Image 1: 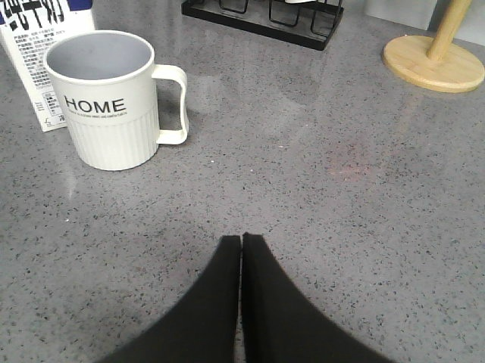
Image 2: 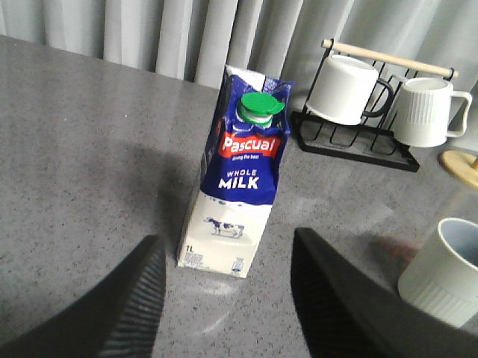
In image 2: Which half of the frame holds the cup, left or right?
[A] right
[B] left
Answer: [A]
